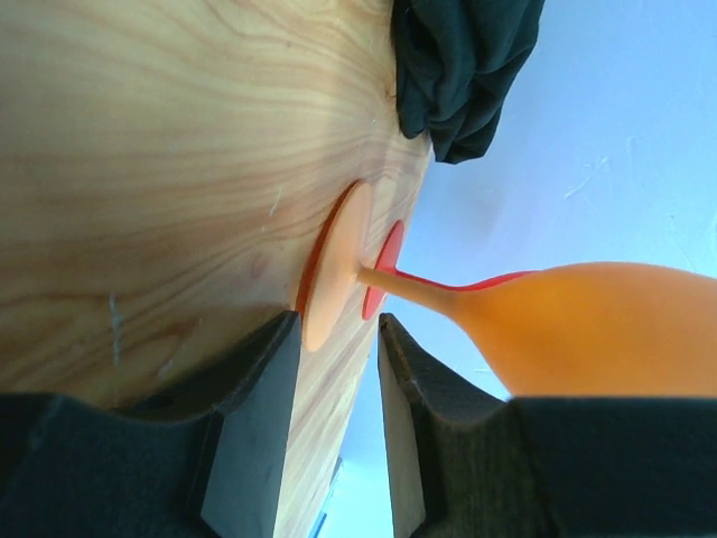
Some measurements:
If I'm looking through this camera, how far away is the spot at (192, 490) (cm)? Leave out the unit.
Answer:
6.0
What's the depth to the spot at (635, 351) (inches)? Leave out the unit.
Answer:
5.4
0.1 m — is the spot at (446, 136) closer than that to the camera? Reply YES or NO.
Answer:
NO
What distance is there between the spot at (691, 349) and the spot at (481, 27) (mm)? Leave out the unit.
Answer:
122
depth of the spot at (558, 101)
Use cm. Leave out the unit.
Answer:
35.8
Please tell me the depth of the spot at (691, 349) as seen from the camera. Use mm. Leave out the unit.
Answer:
133
